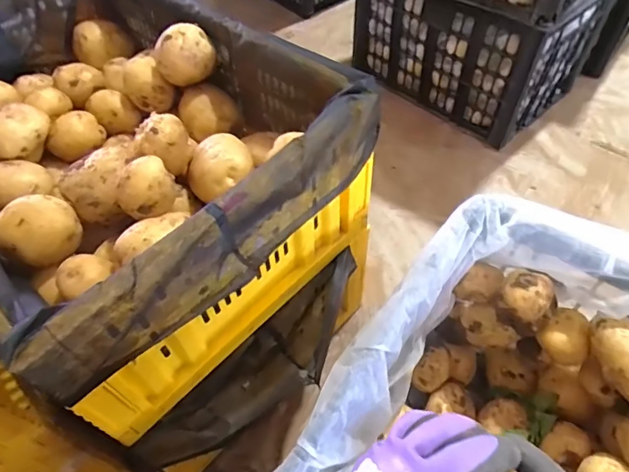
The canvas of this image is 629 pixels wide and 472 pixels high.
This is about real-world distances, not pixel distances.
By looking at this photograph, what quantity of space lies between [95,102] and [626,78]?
123.6cm

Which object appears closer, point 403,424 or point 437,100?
point 403,424

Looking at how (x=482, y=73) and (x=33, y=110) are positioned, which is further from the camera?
(x=482, y=73)

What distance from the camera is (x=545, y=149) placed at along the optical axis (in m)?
1.018

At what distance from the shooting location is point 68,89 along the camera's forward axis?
24.83 inches

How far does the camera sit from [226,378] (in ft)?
1.755

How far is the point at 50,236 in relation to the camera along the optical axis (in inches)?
17.77

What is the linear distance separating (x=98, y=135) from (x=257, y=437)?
480 mm

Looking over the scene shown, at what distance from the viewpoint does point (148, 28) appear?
71.1 cm

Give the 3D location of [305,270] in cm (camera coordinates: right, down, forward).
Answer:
(-1.1, 4.3, 57.1)

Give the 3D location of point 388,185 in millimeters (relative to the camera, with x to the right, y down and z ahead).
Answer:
(156, -107, 969)

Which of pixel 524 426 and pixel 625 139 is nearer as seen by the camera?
pixel 524 426

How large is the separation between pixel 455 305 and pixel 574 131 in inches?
25.16

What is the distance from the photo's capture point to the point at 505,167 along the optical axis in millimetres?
989

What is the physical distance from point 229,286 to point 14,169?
0.944 ft

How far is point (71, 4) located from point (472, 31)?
0.725m

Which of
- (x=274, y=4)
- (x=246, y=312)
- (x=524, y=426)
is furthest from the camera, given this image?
(x=274, y=4)

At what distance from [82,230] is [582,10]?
3.183 feet

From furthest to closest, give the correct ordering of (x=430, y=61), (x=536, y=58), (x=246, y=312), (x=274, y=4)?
(x=274, y=4), (x=430, y=61), (x=536, y=58), (x=246, y=312)

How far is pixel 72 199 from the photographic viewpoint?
0.483 m

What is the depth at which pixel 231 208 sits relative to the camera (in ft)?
1.293

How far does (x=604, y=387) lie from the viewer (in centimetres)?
55.9

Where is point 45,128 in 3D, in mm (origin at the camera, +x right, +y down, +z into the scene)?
(-324, -129, 552)
